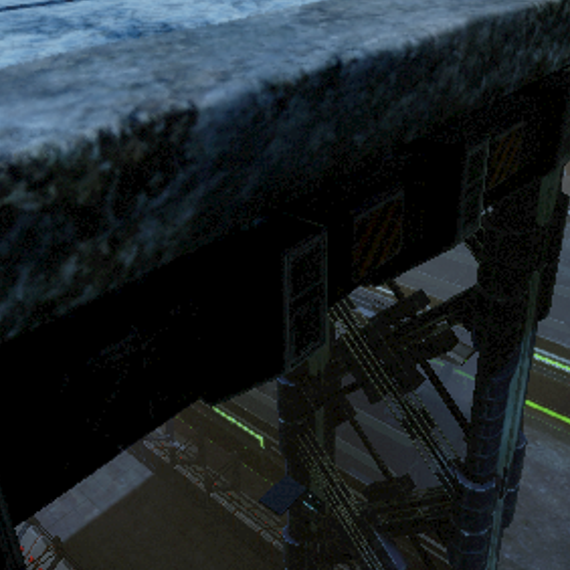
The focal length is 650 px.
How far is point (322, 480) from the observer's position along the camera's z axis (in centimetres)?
924

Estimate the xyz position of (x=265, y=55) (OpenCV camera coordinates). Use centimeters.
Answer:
(-2, -22, 60)

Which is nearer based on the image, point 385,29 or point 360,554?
point 385,29

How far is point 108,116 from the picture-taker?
43cm

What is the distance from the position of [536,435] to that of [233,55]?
19829mm

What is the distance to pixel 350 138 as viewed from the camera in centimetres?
62

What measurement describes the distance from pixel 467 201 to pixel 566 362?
49.3 feet

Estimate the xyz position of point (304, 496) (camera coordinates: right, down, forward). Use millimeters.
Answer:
(235, 2848, 9276)

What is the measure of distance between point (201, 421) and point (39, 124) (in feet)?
55.8

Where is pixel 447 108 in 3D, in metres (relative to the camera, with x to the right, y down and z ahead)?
(0.19, -0.21, 0.75)

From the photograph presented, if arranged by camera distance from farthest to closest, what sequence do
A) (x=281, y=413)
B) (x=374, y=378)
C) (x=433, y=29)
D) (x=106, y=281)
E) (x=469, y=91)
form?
(x=281, y=413) > (x=374, y=378) > (x=469, y=91) > (x=433, y=29) > (x=106, y=281)

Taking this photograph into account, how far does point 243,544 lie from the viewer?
1450 cm

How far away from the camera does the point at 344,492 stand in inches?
358

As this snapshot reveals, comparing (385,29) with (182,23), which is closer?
(385,29)

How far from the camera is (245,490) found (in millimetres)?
16611

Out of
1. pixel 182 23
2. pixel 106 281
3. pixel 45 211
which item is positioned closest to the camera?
pixel 45 211

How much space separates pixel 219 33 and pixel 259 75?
0.24 m

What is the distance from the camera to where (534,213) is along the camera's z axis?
5669mm

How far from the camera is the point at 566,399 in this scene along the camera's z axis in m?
17.5

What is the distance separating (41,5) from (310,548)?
9648 mm

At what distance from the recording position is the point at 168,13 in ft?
3.58

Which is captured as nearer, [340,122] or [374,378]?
[340,122]

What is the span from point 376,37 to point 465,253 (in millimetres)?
18479
